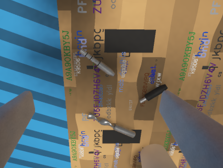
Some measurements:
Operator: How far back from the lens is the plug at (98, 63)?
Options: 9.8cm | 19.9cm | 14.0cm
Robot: 19.9cm
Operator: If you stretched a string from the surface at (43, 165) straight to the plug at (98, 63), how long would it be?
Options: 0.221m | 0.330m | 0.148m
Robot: 0.221m
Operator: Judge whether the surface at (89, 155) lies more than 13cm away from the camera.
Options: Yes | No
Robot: Yes
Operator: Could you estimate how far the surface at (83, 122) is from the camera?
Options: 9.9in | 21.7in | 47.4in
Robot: 9.9in
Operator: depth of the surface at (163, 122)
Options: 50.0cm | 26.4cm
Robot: 26.4cm
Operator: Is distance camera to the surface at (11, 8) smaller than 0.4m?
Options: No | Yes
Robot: Yes
